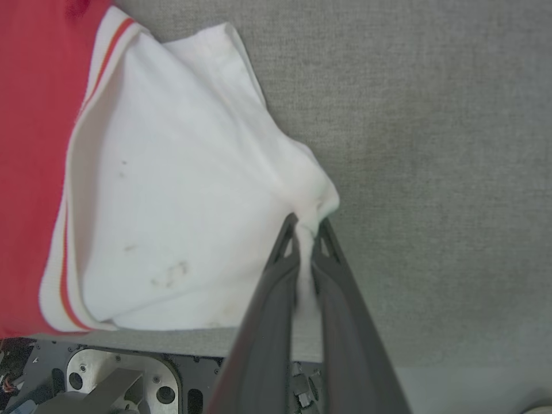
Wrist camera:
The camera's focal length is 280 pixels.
Question: Is the point at column 95, row 202 more than 300 mm from where the picture was taken?
Answer: No.

Question: What depth would a depth sensor at the camera report for the point at column 172, row 100?
Answer: 122 mm.

Question: Estimate how far from the lens the point at column 443, row 72 is.
Answer: 121 mm.

Question: Estimate the camera's range to the point at column 131, row 123.
Answer: 129 mm.

Question: Distance, the point at column 95, row 202 to the point at column 485, row 237?
Answer: 188 mm.

